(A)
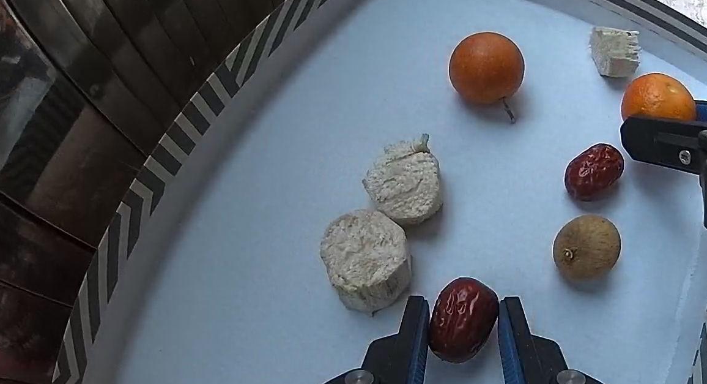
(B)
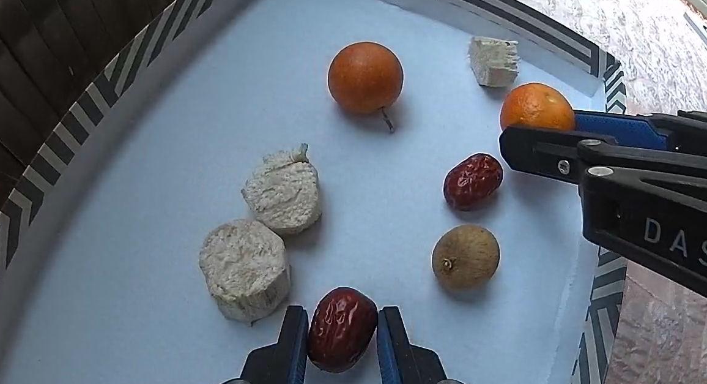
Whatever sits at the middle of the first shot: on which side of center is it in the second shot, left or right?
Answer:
left
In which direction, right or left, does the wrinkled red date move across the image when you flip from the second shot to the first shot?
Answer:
right
